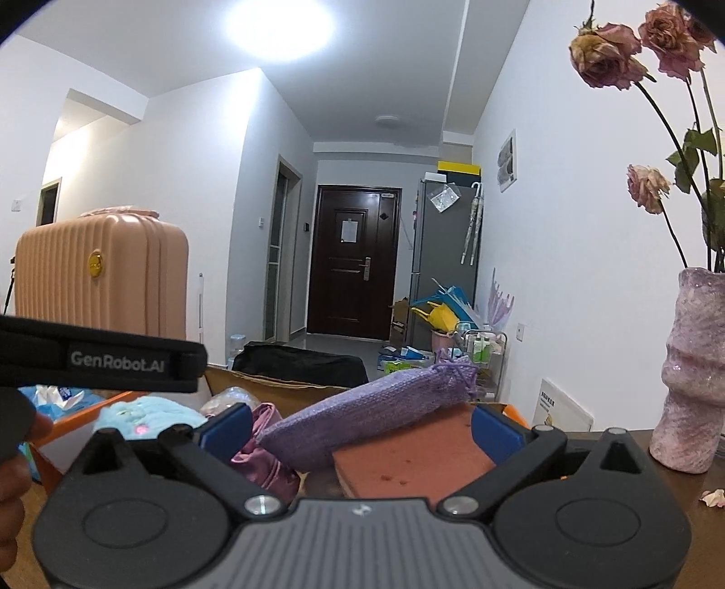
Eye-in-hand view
The distance between the camera and the point at <150, 120> comes out to 236 centimeters.
Given the point at <453, 103> and the point at <582, 219>, the farther one from the lens is the point at <453, 103>.
From where the picture was taken, the point at <304, 235> is about 423 centimeters away.
The point at <589, 224> is at a depth of 90 centimeters.
